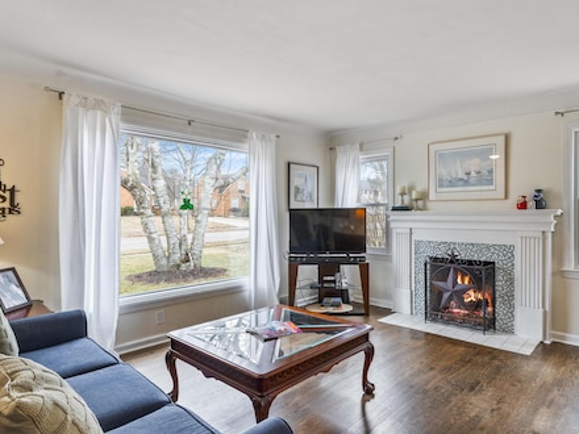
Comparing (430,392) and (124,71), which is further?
(124,71)

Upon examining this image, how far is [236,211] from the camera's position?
449cm

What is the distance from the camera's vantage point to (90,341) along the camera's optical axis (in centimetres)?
252

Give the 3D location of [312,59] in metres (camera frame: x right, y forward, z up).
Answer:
(0.18, 2.79, 1.14)

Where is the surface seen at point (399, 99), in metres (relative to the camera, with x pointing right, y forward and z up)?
(1.09, 3.67, 1.16)

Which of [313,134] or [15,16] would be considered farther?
[313,134]

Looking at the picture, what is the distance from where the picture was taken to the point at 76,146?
10.6 feet

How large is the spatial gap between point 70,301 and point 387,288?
11.2ft

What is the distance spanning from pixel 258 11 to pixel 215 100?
179cm

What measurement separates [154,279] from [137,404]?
7.55 feet

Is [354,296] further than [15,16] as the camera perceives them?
Yes

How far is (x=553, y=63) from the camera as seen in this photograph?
8.69ft

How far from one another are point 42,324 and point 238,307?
2.17 m

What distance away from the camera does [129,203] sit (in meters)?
3.75

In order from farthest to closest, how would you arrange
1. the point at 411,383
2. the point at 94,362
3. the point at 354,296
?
the point at 354,296 > the point at 411,383 > the point at 94,362

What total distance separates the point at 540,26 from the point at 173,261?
3.62m

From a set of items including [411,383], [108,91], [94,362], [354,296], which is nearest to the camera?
[94,362]

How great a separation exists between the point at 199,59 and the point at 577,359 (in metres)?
3.84

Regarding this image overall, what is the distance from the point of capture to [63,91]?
324 cm

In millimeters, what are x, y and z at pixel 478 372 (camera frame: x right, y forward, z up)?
(1474, 2823, -1214)

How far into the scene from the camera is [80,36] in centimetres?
253

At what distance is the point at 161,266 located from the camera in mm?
3958

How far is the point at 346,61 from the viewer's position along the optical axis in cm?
279
